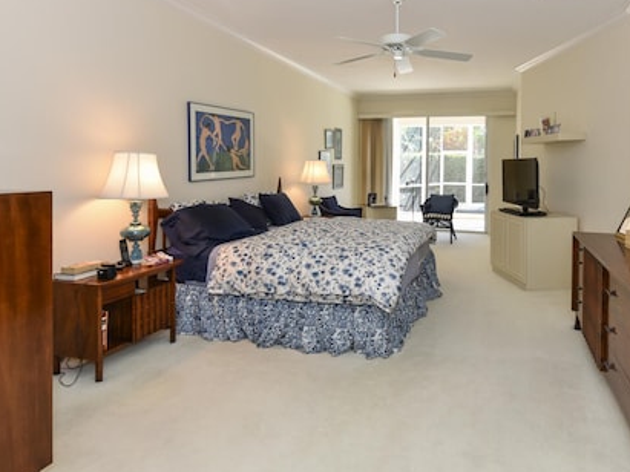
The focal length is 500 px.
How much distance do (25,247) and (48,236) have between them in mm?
94

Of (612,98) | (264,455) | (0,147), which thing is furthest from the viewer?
(612,98)

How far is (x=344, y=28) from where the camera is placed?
16.1 ft

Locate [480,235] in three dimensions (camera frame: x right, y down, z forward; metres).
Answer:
(3.14, -0.02, 9.34)

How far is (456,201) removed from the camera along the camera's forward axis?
28.5ft

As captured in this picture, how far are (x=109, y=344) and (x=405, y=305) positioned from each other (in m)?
2.15

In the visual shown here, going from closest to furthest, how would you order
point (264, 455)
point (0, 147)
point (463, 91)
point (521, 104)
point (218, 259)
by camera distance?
point (264, 455)
point (0, 147)
point (218, 259)
point (521, 104)
point (463, 91)

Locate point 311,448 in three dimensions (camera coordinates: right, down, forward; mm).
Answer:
(-10, 988, 2381)

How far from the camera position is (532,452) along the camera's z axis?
230 cm

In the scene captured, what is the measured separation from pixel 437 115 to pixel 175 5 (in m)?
5.98

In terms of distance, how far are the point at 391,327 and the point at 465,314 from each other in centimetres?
123

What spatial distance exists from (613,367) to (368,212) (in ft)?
19.0

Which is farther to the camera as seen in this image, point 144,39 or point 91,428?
point 144,39

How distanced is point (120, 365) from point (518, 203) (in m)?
4.68

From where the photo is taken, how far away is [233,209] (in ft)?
16.1

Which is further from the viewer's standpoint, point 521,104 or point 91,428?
point 521,104

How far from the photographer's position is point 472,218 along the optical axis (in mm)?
9943

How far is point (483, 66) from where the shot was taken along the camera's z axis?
22.2 ft

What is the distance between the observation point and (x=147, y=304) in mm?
3636

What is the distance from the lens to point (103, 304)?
3.20 metres

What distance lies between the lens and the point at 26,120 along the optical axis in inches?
120

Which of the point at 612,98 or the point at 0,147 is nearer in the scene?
the point at 0,147

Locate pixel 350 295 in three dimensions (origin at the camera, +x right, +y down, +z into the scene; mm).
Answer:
(248, 404, 3470)
